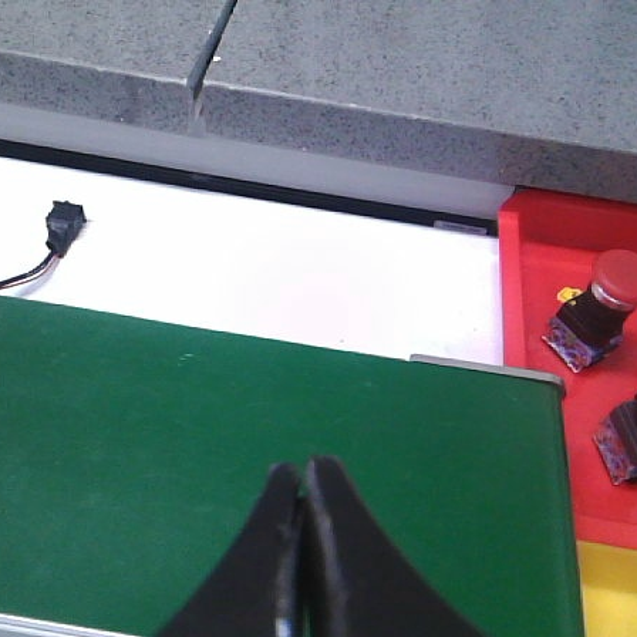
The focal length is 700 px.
How much farther forward along the gripper's pointing direction is the grey stone slab at 617,100 than the fingertips?
A) 39.1cm
B) 26.2cm
A
Which one, up or down in the camera frame, makes the tool point straight at the grey stone slab at 617,100?
A) down
B) up
B
My fingers vs the small black connector at 67,221: how far apart, left to right?
A) left 16.2cm
B) right 16.2cm
A
